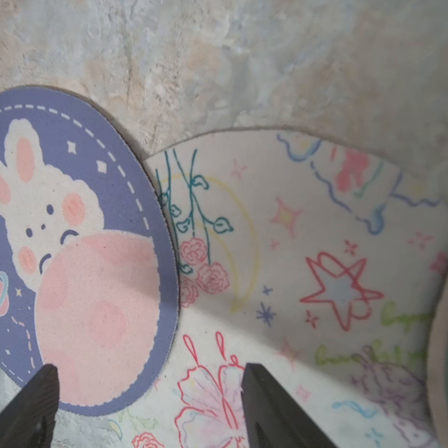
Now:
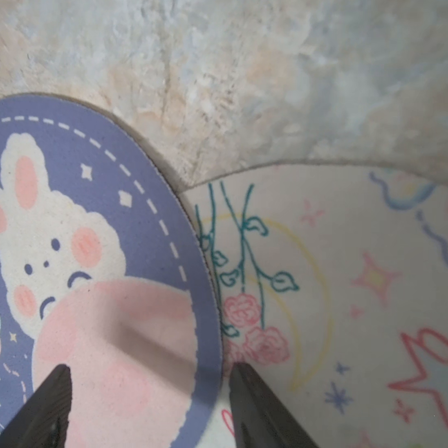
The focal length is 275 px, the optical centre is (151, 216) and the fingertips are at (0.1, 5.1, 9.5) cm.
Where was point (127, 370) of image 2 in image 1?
[108, 307]
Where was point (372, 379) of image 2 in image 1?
[288, 296]
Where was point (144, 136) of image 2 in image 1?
[115, 116]
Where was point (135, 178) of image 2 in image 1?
[109, 150]
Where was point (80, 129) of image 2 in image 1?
[66, 112]
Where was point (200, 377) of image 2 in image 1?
[163, 306]
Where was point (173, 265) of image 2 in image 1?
[139, 217]
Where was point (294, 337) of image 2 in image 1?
[232, 268]
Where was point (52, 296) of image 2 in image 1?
[48, 253]
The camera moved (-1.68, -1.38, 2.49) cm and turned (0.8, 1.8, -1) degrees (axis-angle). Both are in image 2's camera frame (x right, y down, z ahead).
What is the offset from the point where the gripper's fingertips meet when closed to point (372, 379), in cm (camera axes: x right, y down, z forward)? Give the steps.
In image 1: (288, 296)
Lens distortion: small
Without the rotation = (288, 296) rotated by (-0.8, -1.8, 1) degrees = (277, 301)
Shift in x = 277 - 372 = -95 px
Pixels from centre = 277 - 151 = 126 px
Depth = (focal length * move right - pixels from centre * move ahead) / shift = (275 * (-1.68) - 126 * 2.49) / (-95) = (-462 - 313.74) / (-95) = -775.74 / (-95) = 8.2 cm
Right of the camera: about 6.6 cm
Down from the camera: about 4.5 cm
From the fingertips = (right, down, depth) - fingertips = (6.6, 4.5, 8.2) - (0.1, 5.1, 9.5) = (6.5, -0.6, -1.3) cm
Would closing now pinch that exact spot? no
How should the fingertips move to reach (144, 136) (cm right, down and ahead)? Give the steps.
In image 1: (115, 116)
Lens distortion: small
Without the rotation = (115, 116) rotated by (-0.8, -1.8, 1) degrees = (108, 119)
Shift in x = 108 - 144 = -36 px
Pixels from centre = 108 - 151 = -43 px
Depth = (focal length * move right - pixels from centre * move ahead) / shift = (275 * (-1.68) - (-43) * 2.49) / (-36) = (-462 - (-107.07)) / (-36) = -354.93 / (-36) = 9.9 cm
Right of the camera: about -0.2 cm
Down from the camera: about -2.7 cm
From the fingertips = (right, down, depth) - fingertips = (-0.2, -2.7, 9.9) - (0.1, 5.1, 9.5) = (-0.3, -7.8, 0.4) cm
Would closing now pinch that exact spot? no
